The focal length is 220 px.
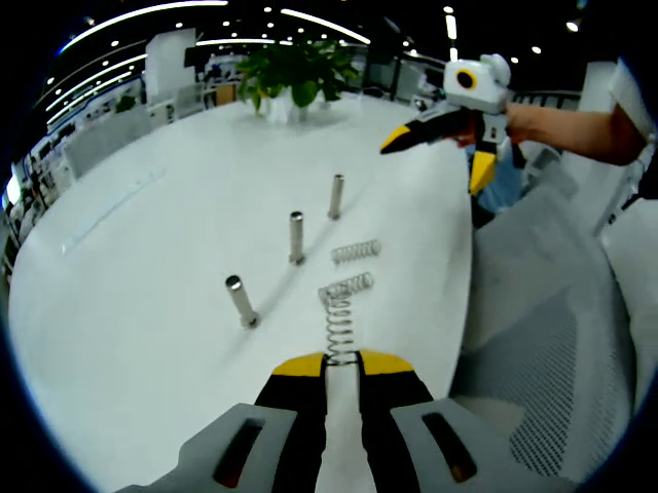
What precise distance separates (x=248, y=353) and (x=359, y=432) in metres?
0.107

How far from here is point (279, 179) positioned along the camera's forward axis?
0.333 meters

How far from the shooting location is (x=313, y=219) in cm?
27.3

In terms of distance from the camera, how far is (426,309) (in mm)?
201

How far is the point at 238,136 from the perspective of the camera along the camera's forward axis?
0.481 metres

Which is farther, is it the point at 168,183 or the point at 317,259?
the point at 168,183

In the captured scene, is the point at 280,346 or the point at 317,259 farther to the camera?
the point at 317,259

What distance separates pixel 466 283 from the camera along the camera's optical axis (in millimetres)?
230

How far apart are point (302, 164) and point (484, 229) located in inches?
13.29

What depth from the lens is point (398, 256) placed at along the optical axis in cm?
24.7

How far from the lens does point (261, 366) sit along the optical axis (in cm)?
14.7

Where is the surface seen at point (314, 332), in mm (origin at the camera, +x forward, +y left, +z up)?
(174, 19, -68)

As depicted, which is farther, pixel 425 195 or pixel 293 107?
pixel 293 107

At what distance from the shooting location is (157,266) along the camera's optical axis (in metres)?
0.189

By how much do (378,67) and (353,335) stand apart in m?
6.302

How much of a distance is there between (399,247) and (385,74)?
618.4 cm

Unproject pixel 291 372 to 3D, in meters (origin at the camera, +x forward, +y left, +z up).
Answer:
(0.081, 0.019, -0.051)
